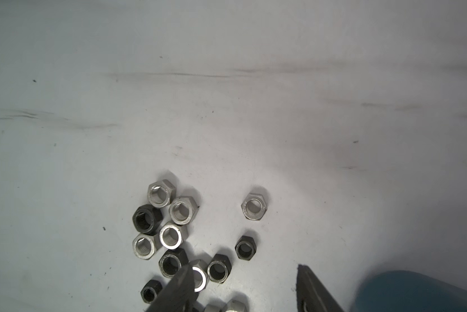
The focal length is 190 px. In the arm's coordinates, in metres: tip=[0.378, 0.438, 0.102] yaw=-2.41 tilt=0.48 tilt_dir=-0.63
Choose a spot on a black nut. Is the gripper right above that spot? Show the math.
Black nut: pixel (148, 214)
Where the gripper would land: (257, 226)
Offset right in the picture: about -0.109 m
Offset up in the picture: about 0.007 m
Picture right, in the arm's axes = (cos(yaw), sin(yaw)) = (cos(-2.41), sin(-2.41)) = (-0.744, -0.668)
Picture up, in the arm's axes = (-sin(yaw), cos(yaw)) = (0.668, -0.744)
Move = offset right * picture right + offset up * picture up = -0.109 * (-0.744, -0.668) + 0.007 * (0.668, -0.744) = (0.086, 0.068) m
Goal = tip + move = (0.378, 0.438) + (0.086, 0.068) = (0.464, 0.506) m
Distance to move = sqrt(0.086^2 + 0.068^2) = 0.110 m
Lined up (within 0.02 m)? 0.110 >= 0.02, so no
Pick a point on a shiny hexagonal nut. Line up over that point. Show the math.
Shiny hexagonal nut: pixel (161, 191)
Where the gripper would land: (257, 226)
Offset right in the picture: about -0.096 m
Offset up in the picture: about 0.028 m
Picture right, in the arm's axes = (cos(yaw), sin(yaw)) = (cos(-2.41), sin(-2.41)) = (-0.744, -0.668)
Picture up, in the arm's axes = (-sin(yaw), cos(yaw)) = (0.668, -0.744)
Move = offset right * picture right + offset up * picture up = -0.096 * (-0.744, -0.668) + 0.028 * (0.668, -0.744) = (0.090, 0.043) m
Goal = tip + move = (0.378, 0.438) + (0.090, 0.043) = (0.468, 0.481) m
Distance to move = sqrt(0.090^2 + 0.043^2) = 0.100 m
Lined up before the move (within 0.02 m)? 0.100 >= 0.02, so no
